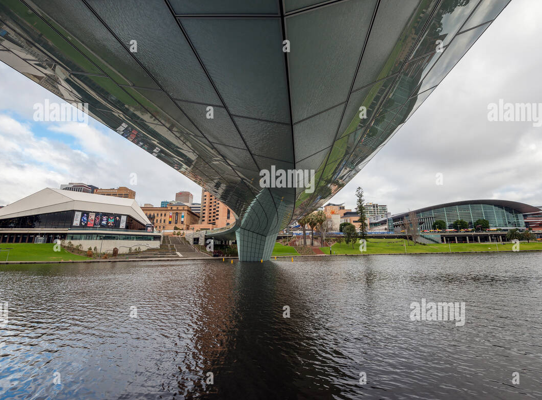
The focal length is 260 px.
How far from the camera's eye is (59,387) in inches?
206

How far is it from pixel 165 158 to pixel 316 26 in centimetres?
1173

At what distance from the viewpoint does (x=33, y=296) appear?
14.9m

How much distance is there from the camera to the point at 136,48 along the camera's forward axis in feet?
18.3

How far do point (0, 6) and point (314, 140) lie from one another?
785 centimetres

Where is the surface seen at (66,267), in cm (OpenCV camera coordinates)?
(-2546, 855, 3458)

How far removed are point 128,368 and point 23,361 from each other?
2742 mm

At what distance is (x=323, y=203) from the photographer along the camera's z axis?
30081 mm

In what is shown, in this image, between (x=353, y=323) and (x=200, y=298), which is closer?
(x=353, y=323)

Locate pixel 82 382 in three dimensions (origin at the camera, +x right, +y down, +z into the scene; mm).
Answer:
(-3657, 3574, 5362)

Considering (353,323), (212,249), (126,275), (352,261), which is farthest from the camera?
(212,249)

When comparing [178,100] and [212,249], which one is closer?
[178,100]

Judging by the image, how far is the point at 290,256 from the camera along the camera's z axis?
58075 millimetres

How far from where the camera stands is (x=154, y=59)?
588cm

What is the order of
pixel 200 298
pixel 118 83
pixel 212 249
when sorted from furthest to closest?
1. pixel 212 249
2. pixel 200 298
3. pixel 118 83

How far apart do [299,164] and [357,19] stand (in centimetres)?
736

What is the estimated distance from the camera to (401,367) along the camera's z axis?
5453 millimetres

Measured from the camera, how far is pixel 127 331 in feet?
27.8

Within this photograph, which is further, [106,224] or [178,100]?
[106,224]

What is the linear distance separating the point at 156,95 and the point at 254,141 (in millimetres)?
3445

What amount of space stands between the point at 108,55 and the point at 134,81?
3.02 ft

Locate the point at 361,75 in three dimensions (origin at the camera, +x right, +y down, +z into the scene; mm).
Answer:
(2190, -2962, 6203)

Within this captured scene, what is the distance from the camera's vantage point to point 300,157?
1076cm
